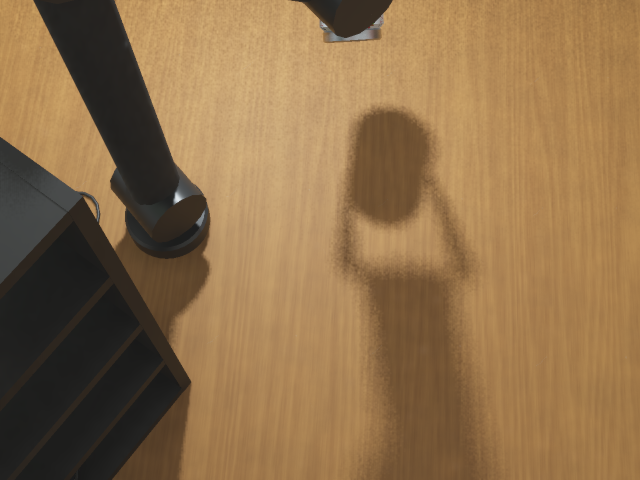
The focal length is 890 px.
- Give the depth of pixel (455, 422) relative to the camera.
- 116.4 cm
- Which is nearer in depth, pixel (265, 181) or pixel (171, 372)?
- Pixel (171, 372)
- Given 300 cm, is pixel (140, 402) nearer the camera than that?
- Yes
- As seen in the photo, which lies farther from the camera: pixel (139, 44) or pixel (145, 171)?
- Pixel (139, 44)
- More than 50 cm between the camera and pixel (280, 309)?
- Yes
